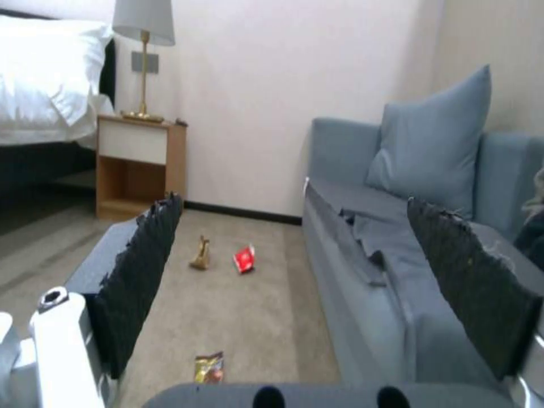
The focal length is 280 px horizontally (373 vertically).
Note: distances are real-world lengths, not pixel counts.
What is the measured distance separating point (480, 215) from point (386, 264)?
85.9cm

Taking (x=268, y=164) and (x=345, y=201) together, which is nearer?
(x=345, y=201)

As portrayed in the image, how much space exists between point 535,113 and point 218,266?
1.360m

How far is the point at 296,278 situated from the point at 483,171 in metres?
0.857

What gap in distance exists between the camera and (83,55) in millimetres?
1555

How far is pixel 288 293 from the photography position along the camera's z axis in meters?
1.141

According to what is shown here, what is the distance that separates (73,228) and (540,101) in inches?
81.71

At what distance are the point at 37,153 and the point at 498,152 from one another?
193.4cm

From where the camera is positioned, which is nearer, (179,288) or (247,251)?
(179,288)

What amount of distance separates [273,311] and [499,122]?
46.55 inches

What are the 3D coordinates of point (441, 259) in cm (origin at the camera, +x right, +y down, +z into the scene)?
(6.8, 1.6, 11.0)

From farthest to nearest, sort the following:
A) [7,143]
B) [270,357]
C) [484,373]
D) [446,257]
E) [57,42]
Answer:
1. [57,42]
2. [7,143]
3. [270,357]
4. [484,373]
5. [446,257]

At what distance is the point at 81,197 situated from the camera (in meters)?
1.824

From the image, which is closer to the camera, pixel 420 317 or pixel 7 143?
pixel 420 317

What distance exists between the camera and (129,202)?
1615mm

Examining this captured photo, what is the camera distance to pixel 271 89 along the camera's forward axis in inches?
71.66

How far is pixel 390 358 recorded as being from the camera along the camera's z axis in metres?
0.448

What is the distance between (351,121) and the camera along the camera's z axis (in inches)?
67.69

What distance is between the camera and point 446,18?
1.682m

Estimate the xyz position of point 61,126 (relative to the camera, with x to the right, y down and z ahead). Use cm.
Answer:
(-95.4, -26.9, 123.2)

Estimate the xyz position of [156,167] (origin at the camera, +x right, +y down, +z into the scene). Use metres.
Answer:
(-0.758, -0.185, 1.784)

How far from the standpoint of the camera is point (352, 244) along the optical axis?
69.8 cm

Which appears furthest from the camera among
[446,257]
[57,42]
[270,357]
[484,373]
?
[57,42]
